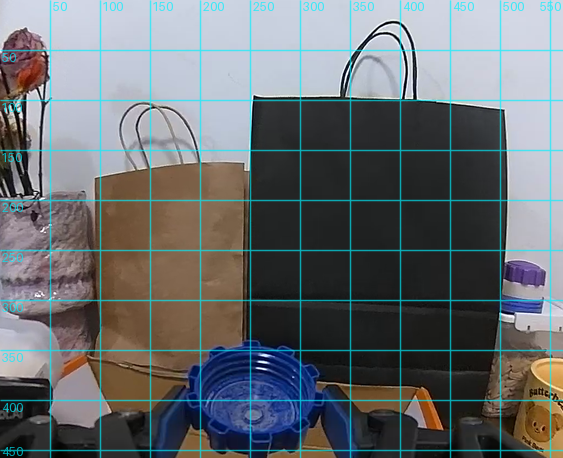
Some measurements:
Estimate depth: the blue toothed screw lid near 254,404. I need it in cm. Approx. 14.1 cm.
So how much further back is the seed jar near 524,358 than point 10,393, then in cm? Approx. 25.4 cm.
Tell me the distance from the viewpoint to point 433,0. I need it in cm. Approx. 46.1 cm.
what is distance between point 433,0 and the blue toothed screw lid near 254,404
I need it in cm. Approx. 54.2 cm.
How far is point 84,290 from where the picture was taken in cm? Approx. 47.5 cm.
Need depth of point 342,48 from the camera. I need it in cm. Approx. 48.3 cm.
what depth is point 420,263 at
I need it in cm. Approx. 37.4 cm.
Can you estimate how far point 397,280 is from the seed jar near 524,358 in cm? Approx. 17.4 cm.
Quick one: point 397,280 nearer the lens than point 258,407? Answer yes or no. No.
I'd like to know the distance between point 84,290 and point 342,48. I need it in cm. Approx. 45.2 cm.
